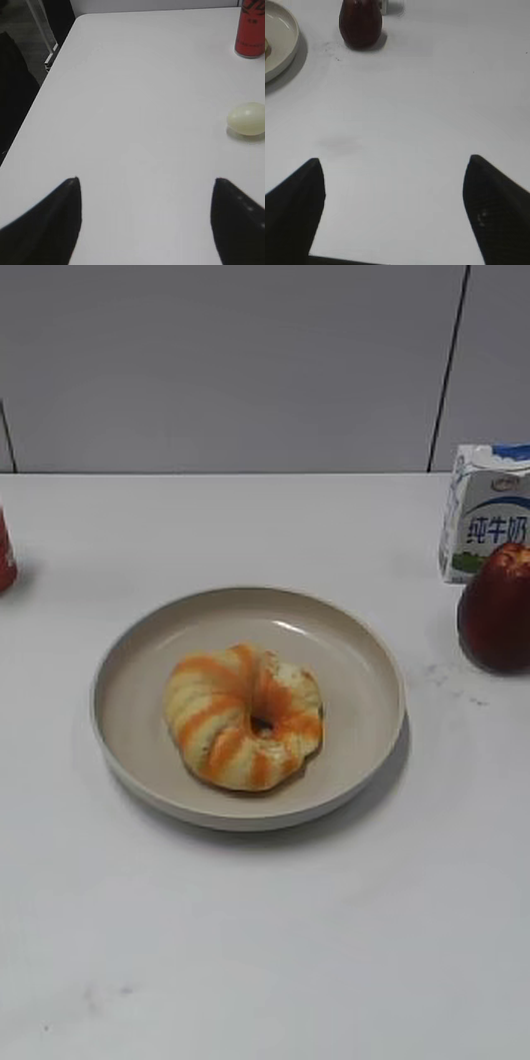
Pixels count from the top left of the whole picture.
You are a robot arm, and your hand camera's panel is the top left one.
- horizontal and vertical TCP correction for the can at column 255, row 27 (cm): right 18, up 6
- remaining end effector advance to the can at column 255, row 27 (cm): 37
